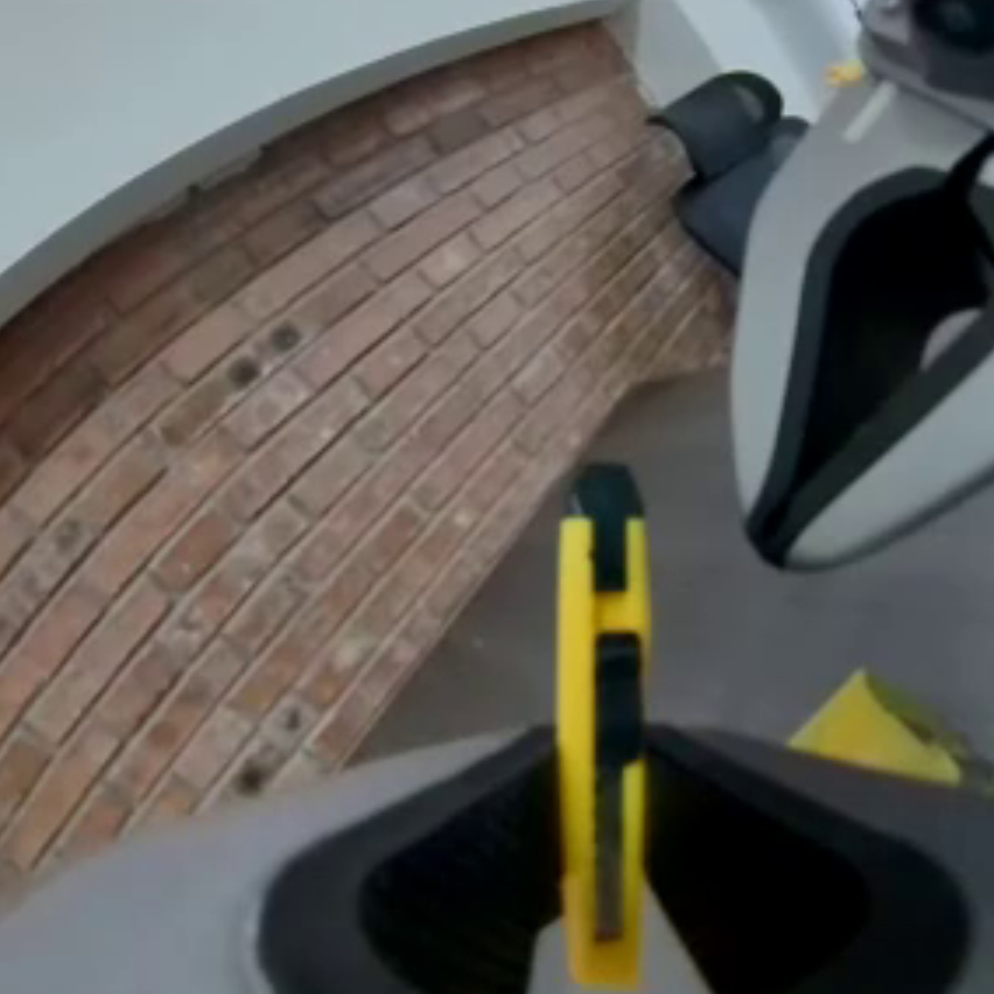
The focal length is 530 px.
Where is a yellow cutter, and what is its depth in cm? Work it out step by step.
Pixel: (596, 638)
Endpoints: (554, 727), (645, 728)
Apparent size = sqrt((645 - 554)^2 + (728 - 727)^2) = 91 px
Actual size: about 1.9 cm
Distance = focal length * actual size / apparent size = 530 * 1.9 / 91 = 11.1 cm
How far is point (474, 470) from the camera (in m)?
0.807
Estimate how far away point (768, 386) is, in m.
0.123
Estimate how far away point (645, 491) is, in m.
0.713
